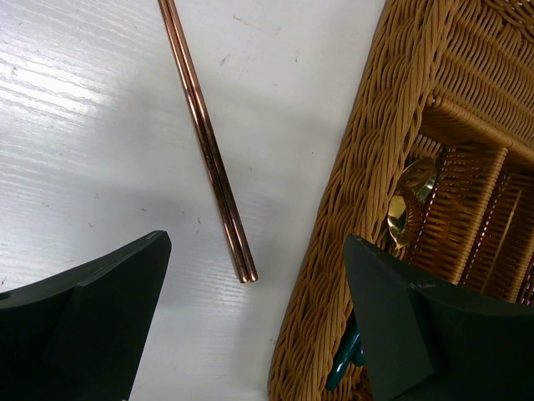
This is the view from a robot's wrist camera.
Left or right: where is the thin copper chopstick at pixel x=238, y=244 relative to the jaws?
left
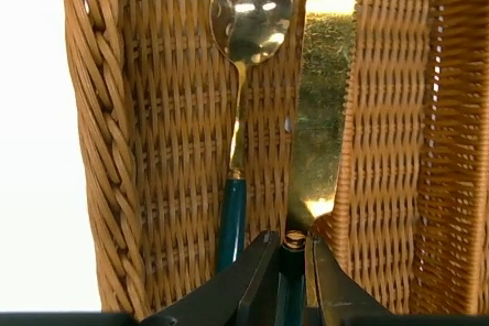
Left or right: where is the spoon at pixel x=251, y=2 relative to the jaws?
left
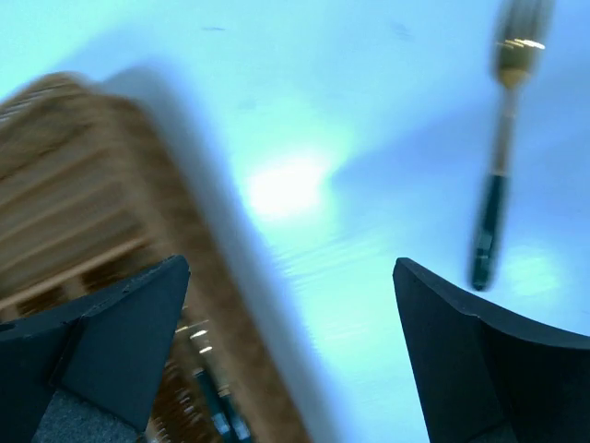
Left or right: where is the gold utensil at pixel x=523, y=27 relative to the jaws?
right
